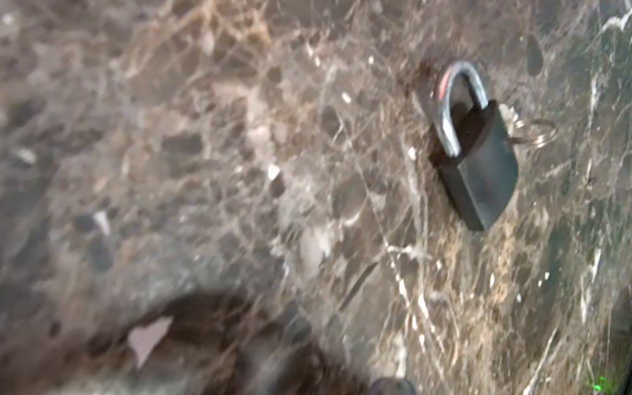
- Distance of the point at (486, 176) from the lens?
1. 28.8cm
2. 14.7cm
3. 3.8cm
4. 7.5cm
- 2
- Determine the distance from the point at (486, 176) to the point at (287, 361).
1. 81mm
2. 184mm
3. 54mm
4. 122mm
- 1
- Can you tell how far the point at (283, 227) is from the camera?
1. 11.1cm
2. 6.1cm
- 1
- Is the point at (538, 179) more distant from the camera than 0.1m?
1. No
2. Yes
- 2
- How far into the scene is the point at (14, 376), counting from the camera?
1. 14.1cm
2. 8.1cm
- 2
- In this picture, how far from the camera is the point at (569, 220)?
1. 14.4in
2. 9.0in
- 2
